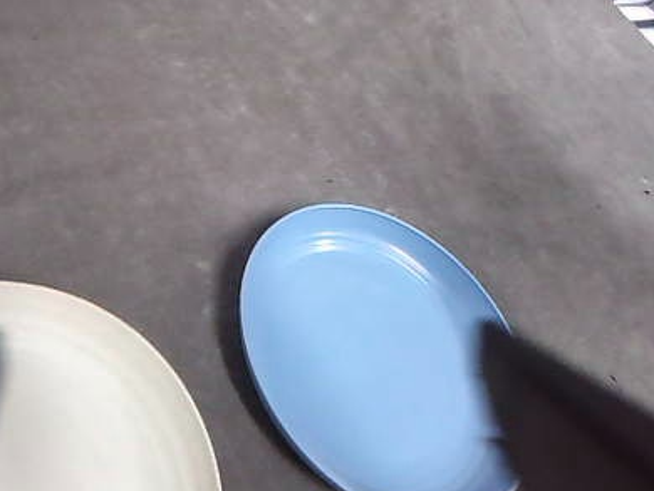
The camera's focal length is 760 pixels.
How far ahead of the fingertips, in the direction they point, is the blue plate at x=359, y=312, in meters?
0.313 meters.
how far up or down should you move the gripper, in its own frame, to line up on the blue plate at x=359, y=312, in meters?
0.187 meters down.
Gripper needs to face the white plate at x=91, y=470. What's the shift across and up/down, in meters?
0.071 meters to the left, 0.191 meters down.
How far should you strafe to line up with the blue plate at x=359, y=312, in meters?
0.074 meters to the right.
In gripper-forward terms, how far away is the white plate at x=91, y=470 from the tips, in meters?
0.181 meters.
